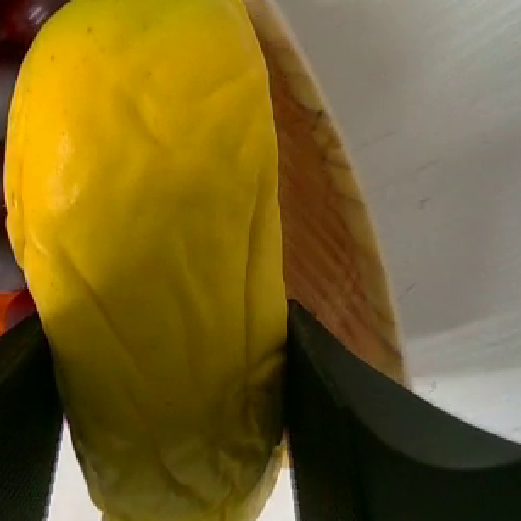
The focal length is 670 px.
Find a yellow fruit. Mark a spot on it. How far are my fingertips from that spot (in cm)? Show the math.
Where the fingertips would meet: at (177, 311), depth ≈ 14.9 cm
Yellow fruit: at (143, 143), depth ≈ 10.5 cm
Ahead = object depth − fingertip depth = 10.5 − 14.9 = -4.4 cm
Right of the fingertips ≈ -0.4 cm
Down from the fingertips ≈ -3.1 cm
Total distance = √(ahead² + right² + down²) = √((-4.4)² + (-0.4)² + (-3.1)²) = 5.4 cm
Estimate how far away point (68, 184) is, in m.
0.106
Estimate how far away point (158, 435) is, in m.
0.122
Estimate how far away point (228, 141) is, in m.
0.109
